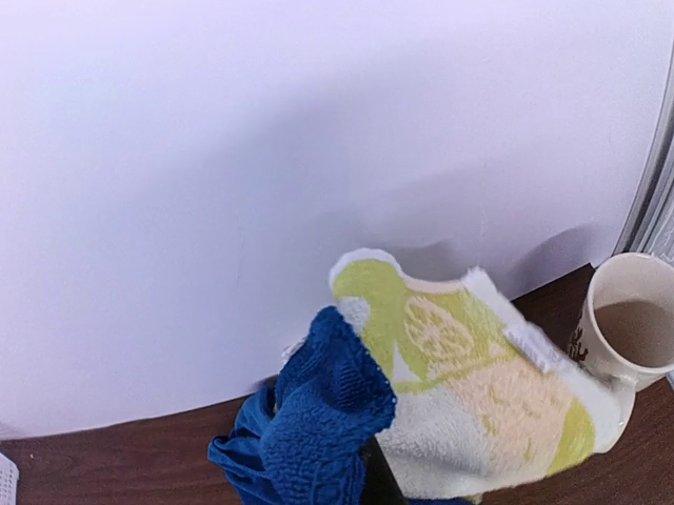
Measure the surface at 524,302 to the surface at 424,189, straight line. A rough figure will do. Around 0.22 m, point to point.
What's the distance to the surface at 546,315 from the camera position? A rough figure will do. Depth: 0.34 m.
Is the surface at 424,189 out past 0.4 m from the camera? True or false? false
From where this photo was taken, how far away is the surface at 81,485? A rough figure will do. Approximately 0.33 m.
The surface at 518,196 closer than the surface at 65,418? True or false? true
